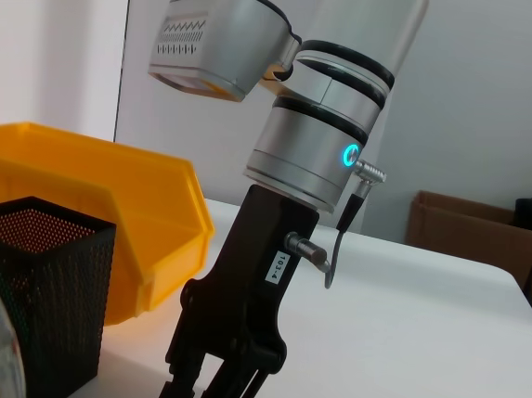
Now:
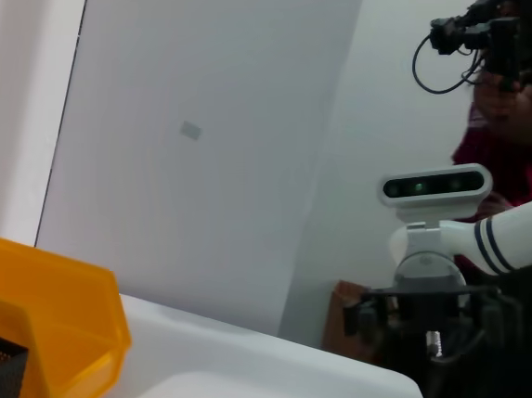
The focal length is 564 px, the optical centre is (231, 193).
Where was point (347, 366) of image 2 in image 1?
[437, 259]
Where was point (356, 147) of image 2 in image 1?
[437, 47]
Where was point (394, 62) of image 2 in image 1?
out of view
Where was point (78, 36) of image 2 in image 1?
out of view
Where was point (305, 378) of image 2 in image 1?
[393, 269]
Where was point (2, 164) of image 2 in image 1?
[73, 66]
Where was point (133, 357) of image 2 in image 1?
[216, 250]
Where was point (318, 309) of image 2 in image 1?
[397, 219]
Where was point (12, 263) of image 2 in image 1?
[92, 156]
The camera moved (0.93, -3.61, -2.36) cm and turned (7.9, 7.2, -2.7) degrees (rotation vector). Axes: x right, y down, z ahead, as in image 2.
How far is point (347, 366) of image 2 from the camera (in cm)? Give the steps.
In image 1: (437, 259)
Lens distortion: small
Corrected for the turn = (437, 259) rotated by (-7.9, -7.2, 2.7) degrees = (359, 344)
Disparity in y = 344 − 366 = -22 px
Pixels from centre = 344 − 193 = 151 px
Depth = (focal length × move down − pixels from centre × move ahead) / disparity = (564 × (-3.61) − 151 × (-2.36)) / (-22) = (-2036.04 − (-356.36)) / (-22) = -1679.68 / (-22) = 76.3 cm
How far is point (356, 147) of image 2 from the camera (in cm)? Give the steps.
In image 1: (437, 47)
Lens distortion: small
Corrected for the turn = (437, 47) rotated by (-7.9, -7.2, 2.7) degrees = (360, 139)
Disparity in y = 139 − 147 = -8 px, too small to triangulate
Depth ≈ 302.3 cm
